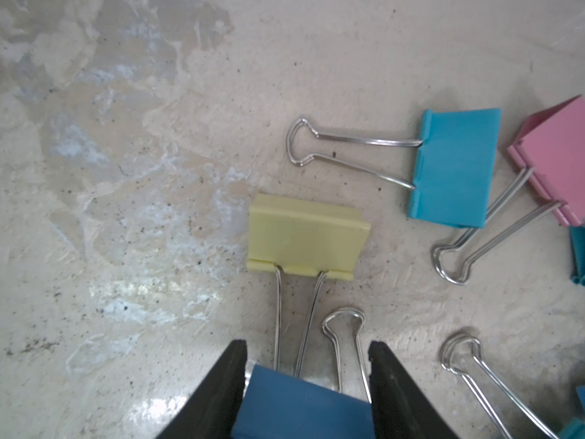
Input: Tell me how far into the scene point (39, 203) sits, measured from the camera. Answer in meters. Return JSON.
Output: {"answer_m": 0.118}
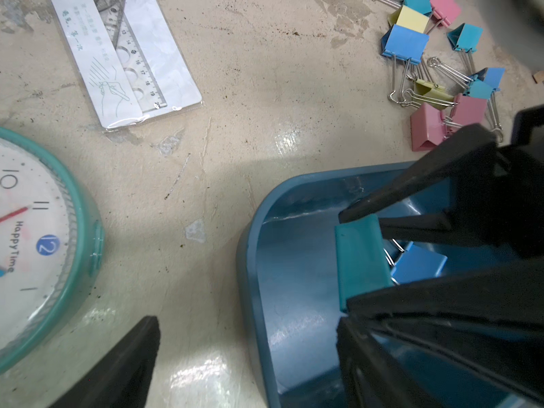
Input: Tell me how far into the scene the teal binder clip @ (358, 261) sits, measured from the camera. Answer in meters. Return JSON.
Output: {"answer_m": 0.130}
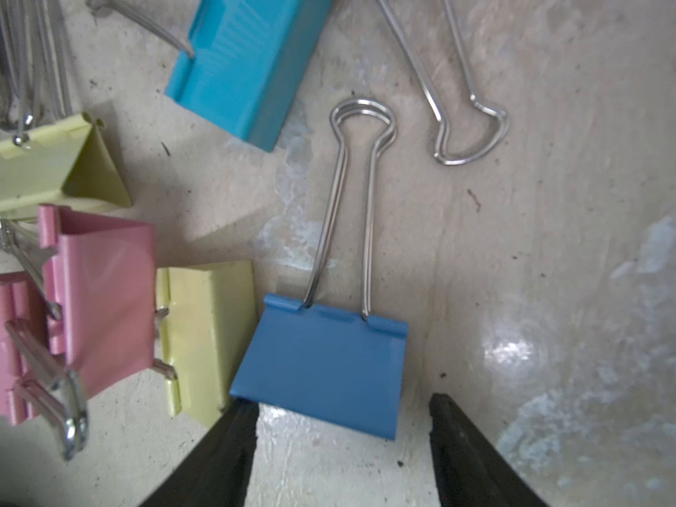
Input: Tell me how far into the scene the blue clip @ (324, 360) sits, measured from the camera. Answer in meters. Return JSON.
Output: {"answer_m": 0.092}
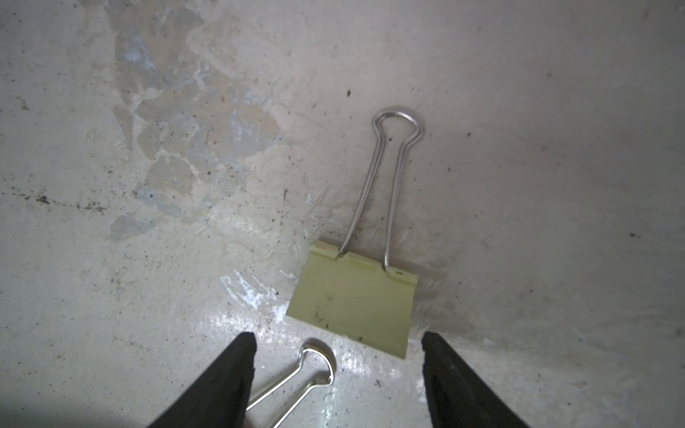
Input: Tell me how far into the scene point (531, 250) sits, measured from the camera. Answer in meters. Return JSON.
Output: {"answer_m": 0.108}
